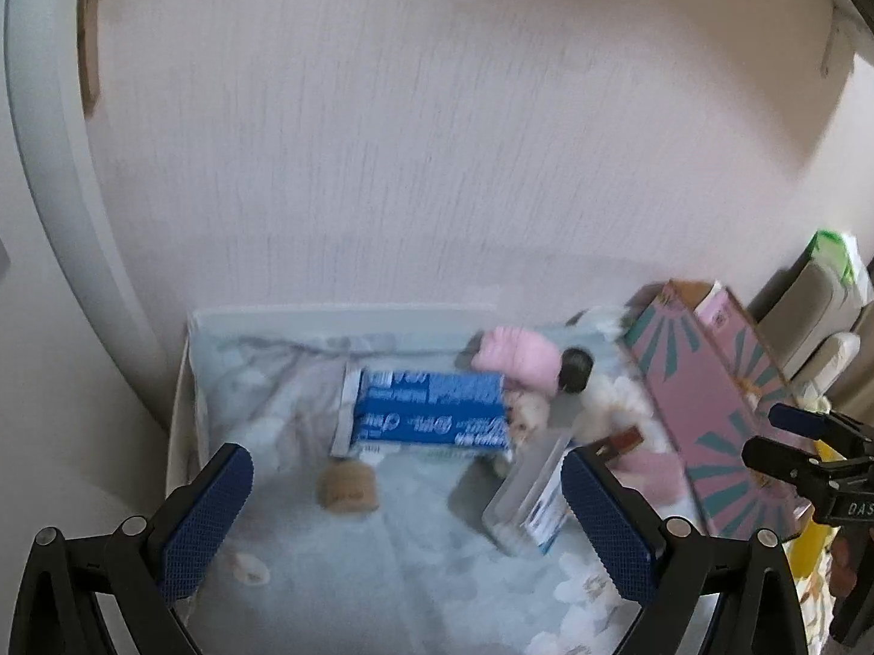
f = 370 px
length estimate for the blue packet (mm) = 131
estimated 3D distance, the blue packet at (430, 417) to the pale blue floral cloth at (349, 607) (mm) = 154
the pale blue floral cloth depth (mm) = 209
